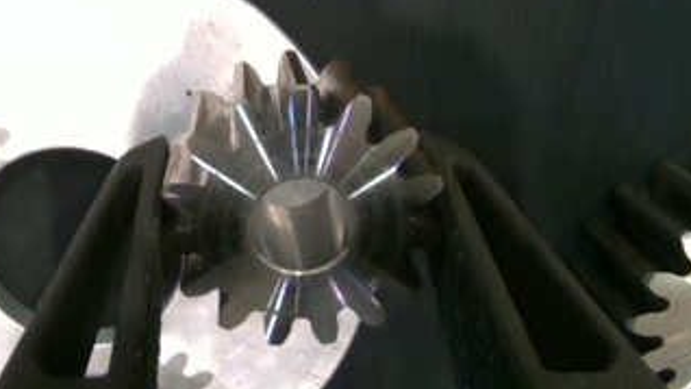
1. Tell me whether the surface at <316, 318> is closer to the camera than the surface at <29, 81>.
yes
2. Tell me whether the surface at <294, 90> is closer to the camera than the surface at <422, 357>.
yes
3. Tell me whether the surface at <120, 281> is closer to the camera than the surface at <70, 129>.
yes
4. The surface at <77, 174> is how far from the camera?
about 15.4 cm
5. Say how far the surface at <422, 357> is from the surface at <70, 129>.
about 10.1 cm
